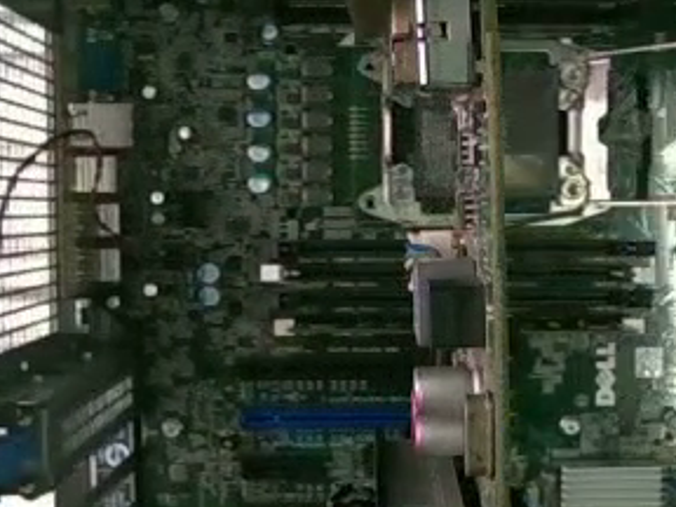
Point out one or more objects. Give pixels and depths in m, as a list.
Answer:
- motherboard (226, 146): 0.381 m

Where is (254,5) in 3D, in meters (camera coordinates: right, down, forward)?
(-0.034, -0.100, 0.377)

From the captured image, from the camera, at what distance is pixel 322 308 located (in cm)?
37.9

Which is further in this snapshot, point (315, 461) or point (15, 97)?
point (315, 461)

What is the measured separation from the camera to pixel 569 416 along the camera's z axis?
1.239 ft

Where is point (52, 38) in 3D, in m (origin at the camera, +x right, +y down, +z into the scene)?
(-0.104, -0.079, 0.344)

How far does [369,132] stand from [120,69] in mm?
104

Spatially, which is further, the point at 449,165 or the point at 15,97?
the point at 449,165

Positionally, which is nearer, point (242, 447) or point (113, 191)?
point (113, 191)

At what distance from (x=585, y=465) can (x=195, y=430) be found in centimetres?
16.2

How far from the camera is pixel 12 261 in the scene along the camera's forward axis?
303 mm

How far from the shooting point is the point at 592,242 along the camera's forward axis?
1.224 feet

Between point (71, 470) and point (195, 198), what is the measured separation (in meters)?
0.125

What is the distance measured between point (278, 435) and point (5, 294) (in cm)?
13.3

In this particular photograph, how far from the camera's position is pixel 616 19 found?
0.369 meters

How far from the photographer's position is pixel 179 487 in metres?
0.389

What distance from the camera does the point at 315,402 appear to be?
383 millimetres

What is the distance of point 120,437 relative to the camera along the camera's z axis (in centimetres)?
35.9
